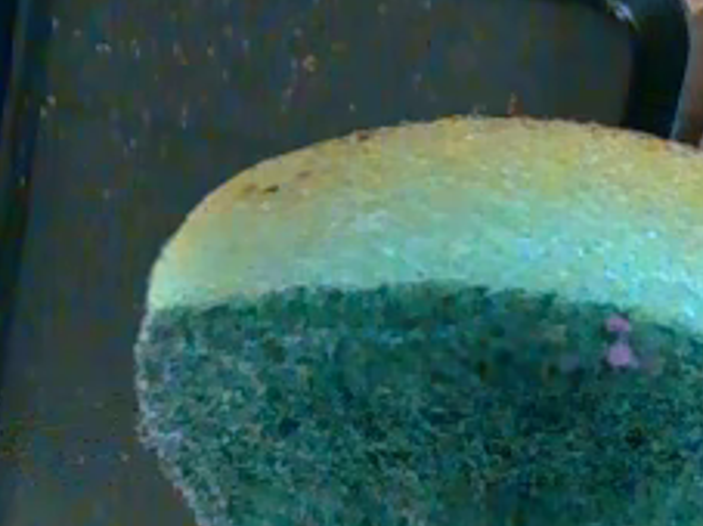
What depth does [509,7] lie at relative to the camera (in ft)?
0.923

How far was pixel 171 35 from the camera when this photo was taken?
296mm

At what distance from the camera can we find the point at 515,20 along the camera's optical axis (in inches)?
11.08

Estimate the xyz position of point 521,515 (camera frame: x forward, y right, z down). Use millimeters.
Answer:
(73, 13, 19)

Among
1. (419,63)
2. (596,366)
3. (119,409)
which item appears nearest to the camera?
(596,366)

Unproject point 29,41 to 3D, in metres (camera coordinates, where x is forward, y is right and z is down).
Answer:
(0.301, -0.087, -0.061)

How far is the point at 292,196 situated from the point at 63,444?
0.833ft

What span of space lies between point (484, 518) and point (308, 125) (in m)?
0.229

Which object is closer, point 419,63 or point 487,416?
point 487,416

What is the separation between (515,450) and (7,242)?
261 millimetres

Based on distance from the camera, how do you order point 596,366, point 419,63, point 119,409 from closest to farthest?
point 596,366 < point 419,63 < point 119,409

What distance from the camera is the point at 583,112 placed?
0.281 m

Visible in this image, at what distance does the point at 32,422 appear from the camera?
0.313m

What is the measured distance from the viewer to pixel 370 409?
7.3cm

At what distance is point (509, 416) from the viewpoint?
0.070 meters

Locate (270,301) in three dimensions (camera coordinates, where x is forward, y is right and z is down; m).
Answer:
(0.073, -0.005, 0.003)

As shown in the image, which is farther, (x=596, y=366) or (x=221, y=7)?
(x=221, y=7)

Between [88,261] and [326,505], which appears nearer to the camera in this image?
[326,505]

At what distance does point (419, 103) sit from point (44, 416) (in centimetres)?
14.3

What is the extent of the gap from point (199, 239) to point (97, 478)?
249 mm

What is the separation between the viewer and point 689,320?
0.066m

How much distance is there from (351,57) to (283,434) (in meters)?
0.224

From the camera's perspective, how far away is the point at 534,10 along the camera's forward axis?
280mm
